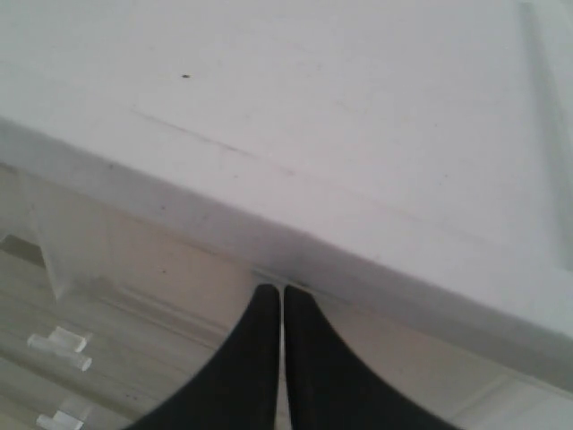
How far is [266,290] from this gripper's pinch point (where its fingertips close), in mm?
14

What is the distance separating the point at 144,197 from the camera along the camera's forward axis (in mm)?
108

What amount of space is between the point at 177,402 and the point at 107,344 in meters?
0.133

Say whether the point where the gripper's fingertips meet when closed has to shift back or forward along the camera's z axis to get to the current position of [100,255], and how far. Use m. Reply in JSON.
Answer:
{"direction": "forward", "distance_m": 0.029}

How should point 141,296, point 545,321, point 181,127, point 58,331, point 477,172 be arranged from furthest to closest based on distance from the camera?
point 58,331 > point 141,296 > point 477,172 > point 181,127 > point 545,321

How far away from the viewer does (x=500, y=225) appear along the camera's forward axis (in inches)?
4.85

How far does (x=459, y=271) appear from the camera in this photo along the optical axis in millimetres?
101

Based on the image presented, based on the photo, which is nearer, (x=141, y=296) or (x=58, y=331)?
(x=141, y=296)

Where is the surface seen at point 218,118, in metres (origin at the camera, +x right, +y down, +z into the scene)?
(-0.020, -0.024, 0.133)

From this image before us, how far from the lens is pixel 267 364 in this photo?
7.8cm

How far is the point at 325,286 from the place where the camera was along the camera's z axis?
10.6 cm

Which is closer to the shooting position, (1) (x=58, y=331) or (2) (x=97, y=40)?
(2) (x=97, y=40)

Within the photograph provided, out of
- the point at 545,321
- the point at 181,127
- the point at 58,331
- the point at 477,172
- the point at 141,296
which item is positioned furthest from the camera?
the point at 58,331

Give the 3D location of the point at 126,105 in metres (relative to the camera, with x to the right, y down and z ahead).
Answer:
(-0.042, -0.024, 0.119)

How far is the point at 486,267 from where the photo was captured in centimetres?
10.3

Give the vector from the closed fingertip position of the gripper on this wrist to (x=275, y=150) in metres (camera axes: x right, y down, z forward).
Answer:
(-0.002, -0.046, 0.008)

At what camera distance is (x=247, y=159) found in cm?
11.3

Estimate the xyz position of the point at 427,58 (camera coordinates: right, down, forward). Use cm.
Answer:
(6.1, -5.9, 18.9)

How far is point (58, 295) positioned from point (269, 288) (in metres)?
0.101

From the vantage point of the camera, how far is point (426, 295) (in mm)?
99

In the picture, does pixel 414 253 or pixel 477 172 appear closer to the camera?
pixel 414 253

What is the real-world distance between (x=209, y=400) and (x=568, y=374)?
82 millimetres

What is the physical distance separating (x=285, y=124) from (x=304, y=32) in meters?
0.064

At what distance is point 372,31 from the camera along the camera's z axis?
0.196 metres

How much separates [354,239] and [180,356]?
0.099m

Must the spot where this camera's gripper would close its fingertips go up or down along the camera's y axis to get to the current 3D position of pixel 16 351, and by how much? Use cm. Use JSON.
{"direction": "down", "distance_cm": 4.0}

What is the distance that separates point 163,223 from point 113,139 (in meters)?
0.024
